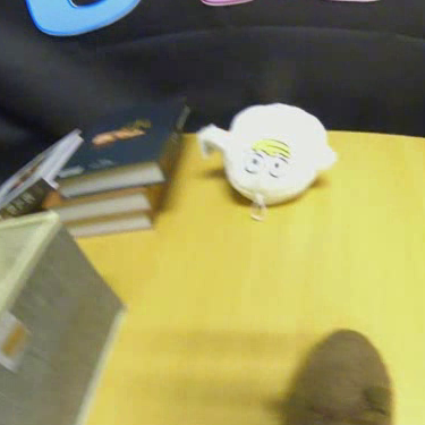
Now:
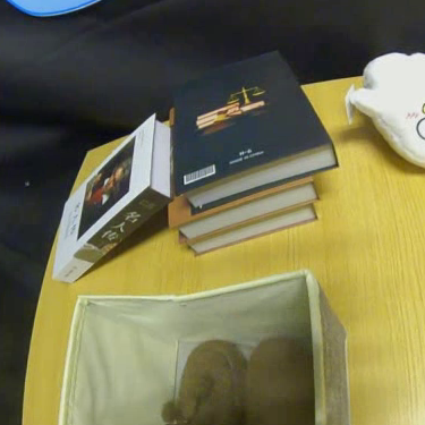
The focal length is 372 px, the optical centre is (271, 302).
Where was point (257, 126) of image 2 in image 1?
[127, 146]
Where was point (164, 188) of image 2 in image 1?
[50, 179]
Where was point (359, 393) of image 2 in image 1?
[112, 359]
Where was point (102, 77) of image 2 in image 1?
[71, 96]
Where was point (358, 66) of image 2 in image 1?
hidden
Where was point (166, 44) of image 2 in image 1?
[123, 80]
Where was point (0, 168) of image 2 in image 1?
out of view
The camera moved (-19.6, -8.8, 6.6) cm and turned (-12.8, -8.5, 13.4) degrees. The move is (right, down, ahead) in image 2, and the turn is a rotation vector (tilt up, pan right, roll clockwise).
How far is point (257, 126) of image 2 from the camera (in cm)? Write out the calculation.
Same point in image 1: (127, 146)
Lens distortion: too large to triangulate
Depth: about 36.5 cm
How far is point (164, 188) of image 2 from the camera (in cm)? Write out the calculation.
Same point in image 1: (50, 179)
Lens distortion: too large to triangulate
Depth: about 40.7 cm
